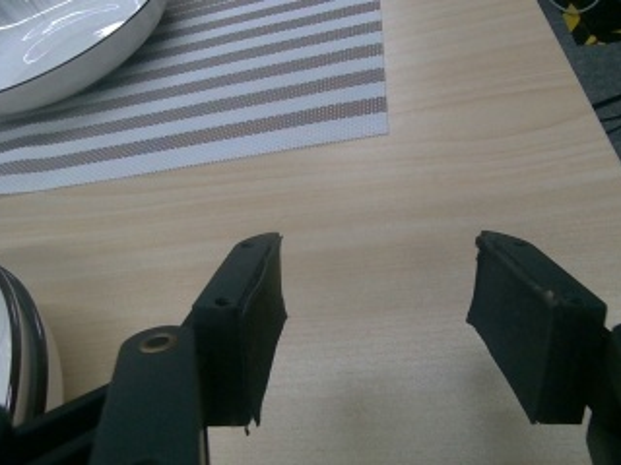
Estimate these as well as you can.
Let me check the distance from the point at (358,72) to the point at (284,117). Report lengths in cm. 4.6
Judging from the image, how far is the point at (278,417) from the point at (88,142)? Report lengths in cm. 20.2
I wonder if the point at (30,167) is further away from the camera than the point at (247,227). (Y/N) Y.
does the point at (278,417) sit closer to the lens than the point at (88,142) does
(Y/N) Y.
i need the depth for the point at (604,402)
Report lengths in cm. 6.3
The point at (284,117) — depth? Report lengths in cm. 21.6
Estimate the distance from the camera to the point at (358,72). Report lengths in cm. 22.0
